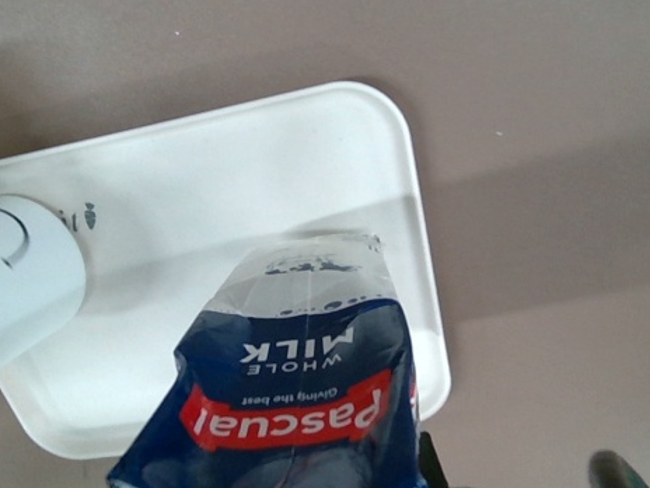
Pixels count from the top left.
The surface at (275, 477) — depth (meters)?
0.113 m
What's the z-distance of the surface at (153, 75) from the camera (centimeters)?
28.9 cm
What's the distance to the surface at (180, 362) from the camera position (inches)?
6.2 in
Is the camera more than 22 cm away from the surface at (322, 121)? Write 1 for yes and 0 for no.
1
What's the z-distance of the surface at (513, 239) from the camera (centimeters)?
30.6 cm
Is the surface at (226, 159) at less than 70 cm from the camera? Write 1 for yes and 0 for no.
1
